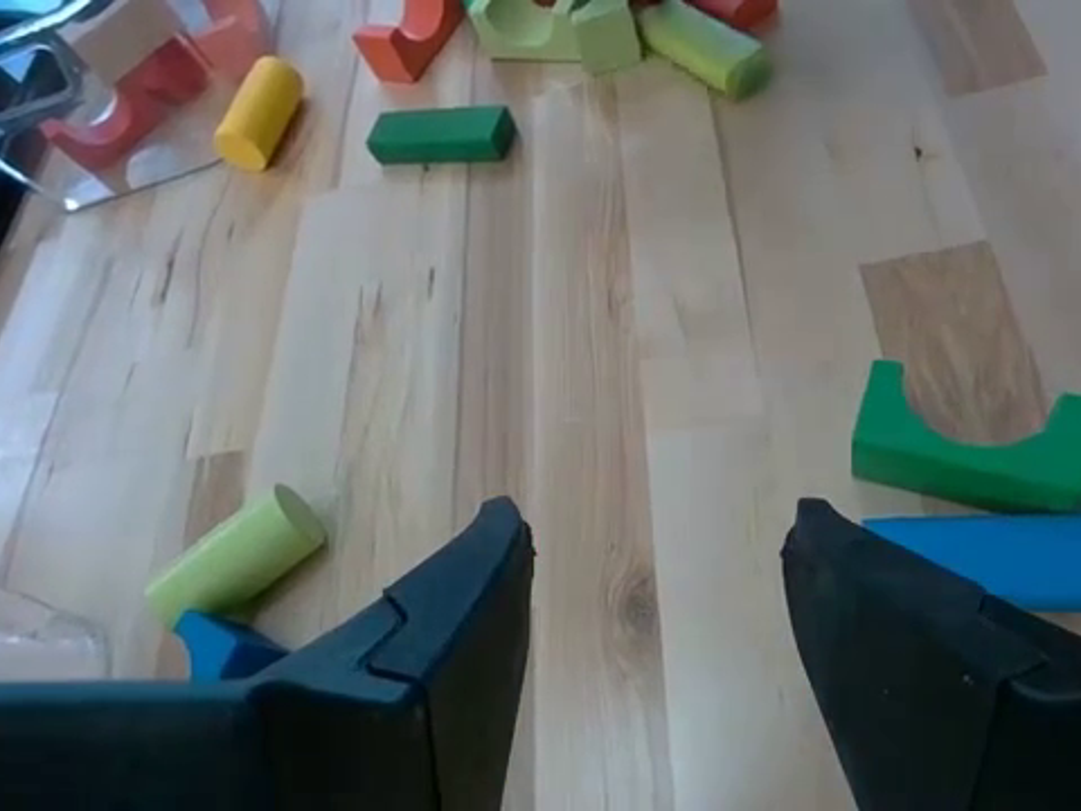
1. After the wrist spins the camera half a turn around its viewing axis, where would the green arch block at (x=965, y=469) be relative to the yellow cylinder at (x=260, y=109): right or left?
left
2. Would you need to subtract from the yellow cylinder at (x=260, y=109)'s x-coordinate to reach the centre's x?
no
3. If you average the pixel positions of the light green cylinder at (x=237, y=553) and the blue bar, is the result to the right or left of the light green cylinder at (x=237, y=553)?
right
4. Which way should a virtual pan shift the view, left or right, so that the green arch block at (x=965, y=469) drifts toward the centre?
right
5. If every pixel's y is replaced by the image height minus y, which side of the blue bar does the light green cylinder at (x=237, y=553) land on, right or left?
left
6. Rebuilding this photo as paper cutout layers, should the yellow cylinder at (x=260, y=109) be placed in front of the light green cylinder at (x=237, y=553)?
no
